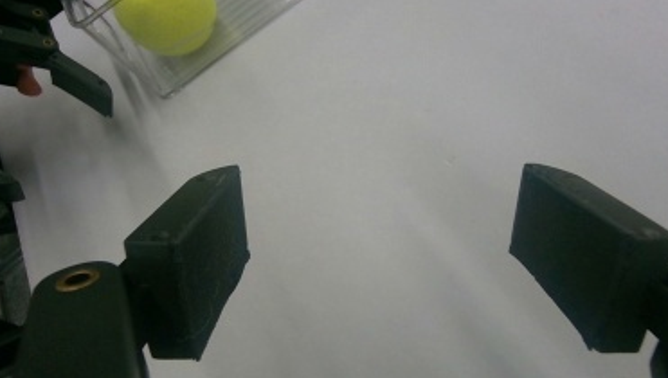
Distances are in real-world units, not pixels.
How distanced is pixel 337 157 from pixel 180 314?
0.159 m

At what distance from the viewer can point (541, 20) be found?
0.715 ft

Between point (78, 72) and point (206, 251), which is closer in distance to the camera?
point (206, 251)

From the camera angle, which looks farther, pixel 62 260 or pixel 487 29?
pixel 62 260

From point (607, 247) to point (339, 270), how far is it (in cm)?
13.6

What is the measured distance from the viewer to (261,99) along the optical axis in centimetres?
26.5

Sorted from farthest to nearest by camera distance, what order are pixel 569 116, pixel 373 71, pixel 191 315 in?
pixel 373 71, pixel 569 116, pixel 191 315

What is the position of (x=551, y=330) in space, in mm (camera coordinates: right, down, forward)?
(88, 57, 151)

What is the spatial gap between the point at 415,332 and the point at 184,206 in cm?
12.4

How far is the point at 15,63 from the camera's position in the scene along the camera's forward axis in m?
0.246

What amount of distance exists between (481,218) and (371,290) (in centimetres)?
6.2

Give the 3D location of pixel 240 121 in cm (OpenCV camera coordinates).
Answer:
(-6.1, -4.5, 26.3)

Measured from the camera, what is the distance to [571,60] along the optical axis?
200mm

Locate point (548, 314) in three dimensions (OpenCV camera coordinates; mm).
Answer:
(88, 51, 154)

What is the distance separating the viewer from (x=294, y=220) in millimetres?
215

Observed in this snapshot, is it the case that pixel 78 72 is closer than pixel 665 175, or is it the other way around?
pixel 665 175

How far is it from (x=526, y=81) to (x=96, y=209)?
0.283 m

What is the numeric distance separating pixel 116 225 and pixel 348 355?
0.586 feet

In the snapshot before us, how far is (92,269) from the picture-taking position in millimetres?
72

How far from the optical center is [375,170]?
0.212m

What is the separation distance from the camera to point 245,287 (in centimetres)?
20.7

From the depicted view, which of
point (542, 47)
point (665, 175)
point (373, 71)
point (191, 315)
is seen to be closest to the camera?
point (191, 315)

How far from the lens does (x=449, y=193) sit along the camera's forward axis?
19.1cm
